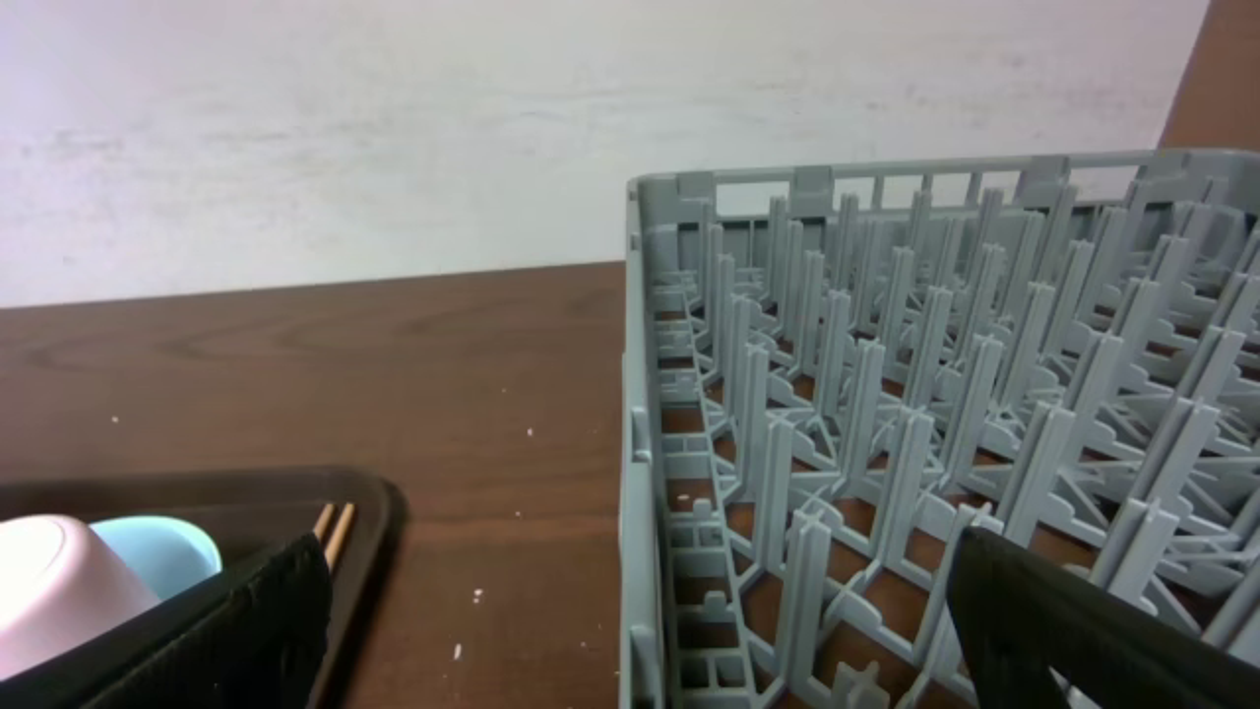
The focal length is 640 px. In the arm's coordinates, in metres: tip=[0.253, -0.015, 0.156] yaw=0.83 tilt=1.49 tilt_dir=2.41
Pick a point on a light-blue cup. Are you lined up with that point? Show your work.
Light-blue cup: at (164, 548)
Where the gripper would land if it went straight down: below the picture
Gap right in the picture ≈ -0.207 m
Gap up in the picture ≈ 0.128 m
Picture right, in the arm's axes = (cos(yaw), sin(yaw)) = (cos(0.83), sin(0.83)) = (0.675, 0.738)
Picture up, in the arm's axes = (-sin(yaw), cos(yaw)) = (-0.738, 0.675)
Move = gap right · picture right + gap up · picture up = -0.207 · (0.675, 0.738) + 0.128 · (-0.738, 0.675) = (-0.234, -0.066) m
Target = tip + move = (0.253, -0.015) + (-0.234, -0.066) = (0.019, -0.081) m
Length of the move = √((-0.234)² + (-0.066)²) = 0.243 m
Lined up (within 0.02 m)? 0.243 ≥ 0.02, so no
